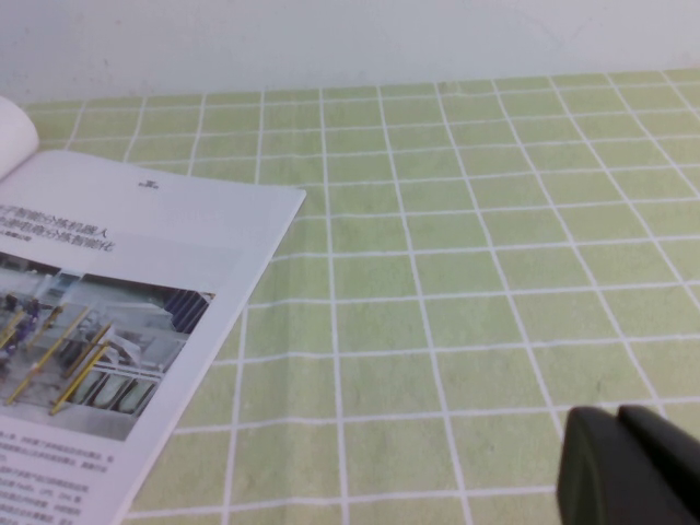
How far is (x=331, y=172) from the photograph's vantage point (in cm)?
46.1

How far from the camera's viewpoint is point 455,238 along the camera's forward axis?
401mm

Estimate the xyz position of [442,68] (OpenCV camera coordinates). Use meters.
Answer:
(0.079, -0.174, 0.554)

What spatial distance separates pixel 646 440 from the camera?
0.100 metres

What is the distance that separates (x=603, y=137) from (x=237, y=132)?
0.271m

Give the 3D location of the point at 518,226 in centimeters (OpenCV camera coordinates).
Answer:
(10.6, -3.1, 41.0)

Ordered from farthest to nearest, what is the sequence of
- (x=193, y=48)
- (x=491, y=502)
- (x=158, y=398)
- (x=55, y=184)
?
1. (x=193, y=48)
2. (x=55, y=184)
3. (x=158, y=398)
4. (x=491, y=502)

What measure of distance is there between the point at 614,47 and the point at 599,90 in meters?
0.039

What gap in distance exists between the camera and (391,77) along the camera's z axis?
55.6cm

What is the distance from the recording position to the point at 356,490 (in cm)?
27.2

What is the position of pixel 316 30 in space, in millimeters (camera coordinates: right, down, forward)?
(-24, -195, 525)

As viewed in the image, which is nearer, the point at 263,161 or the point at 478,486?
the point at 478,486

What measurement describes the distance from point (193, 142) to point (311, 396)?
260mm

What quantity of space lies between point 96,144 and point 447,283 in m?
0.288

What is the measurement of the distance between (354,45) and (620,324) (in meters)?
0.315

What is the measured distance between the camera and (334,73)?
55.1 centimetres

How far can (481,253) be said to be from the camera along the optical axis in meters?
0.391

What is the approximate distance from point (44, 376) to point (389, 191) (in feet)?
0.774

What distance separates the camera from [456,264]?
0.383m

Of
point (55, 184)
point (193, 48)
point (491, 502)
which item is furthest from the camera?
point (193, 48)

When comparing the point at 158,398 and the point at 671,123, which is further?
the point at 671,123

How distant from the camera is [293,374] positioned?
32.0cm

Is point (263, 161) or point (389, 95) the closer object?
point (263, 161)
